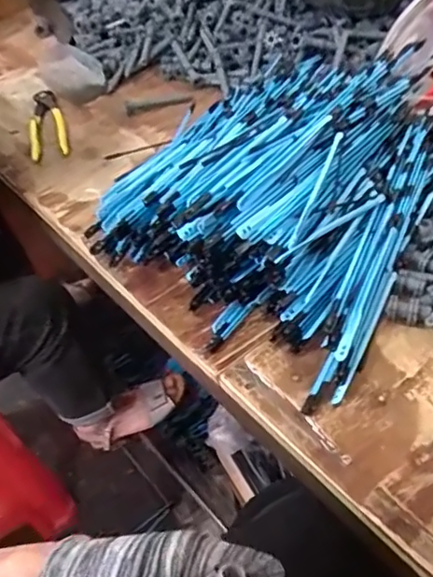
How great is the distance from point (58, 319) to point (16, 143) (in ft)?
0.834

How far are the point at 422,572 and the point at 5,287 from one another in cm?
69.0

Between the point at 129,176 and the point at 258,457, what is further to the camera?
the point at 258,457

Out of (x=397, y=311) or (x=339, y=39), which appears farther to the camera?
(x=339, y=39)

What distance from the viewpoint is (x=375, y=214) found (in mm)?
555

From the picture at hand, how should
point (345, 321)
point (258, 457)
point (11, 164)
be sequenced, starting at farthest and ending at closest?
point (258, 457)
point (11, 164)
point (345, 321)

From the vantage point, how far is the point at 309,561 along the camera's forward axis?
526mm

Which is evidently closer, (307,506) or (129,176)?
(307,506)

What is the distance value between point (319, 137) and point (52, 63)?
1.838 feet

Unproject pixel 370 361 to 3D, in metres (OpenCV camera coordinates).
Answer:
(0.135, 0.065, 0.500)

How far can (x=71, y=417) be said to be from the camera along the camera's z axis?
1054mm

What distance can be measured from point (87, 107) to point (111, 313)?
677 mm

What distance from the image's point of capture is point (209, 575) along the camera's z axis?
0.915 ft

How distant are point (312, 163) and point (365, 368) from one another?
0.203 metres

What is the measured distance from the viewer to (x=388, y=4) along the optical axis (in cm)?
87.0

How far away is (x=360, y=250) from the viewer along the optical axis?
1.765 feet

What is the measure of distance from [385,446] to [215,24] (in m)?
0.738

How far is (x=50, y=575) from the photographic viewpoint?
0.307 metres

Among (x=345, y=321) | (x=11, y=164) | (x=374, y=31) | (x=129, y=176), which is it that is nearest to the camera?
(x=345, y=321)

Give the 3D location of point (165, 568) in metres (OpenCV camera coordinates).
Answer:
(-0.026, 0.143, 0.287)

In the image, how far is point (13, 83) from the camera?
972 mm

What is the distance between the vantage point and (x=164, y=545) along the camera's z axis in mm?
297

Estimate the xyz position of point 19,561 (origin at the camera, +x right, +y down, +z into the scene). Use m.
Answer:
(-0.115, 0.160, 0.330)
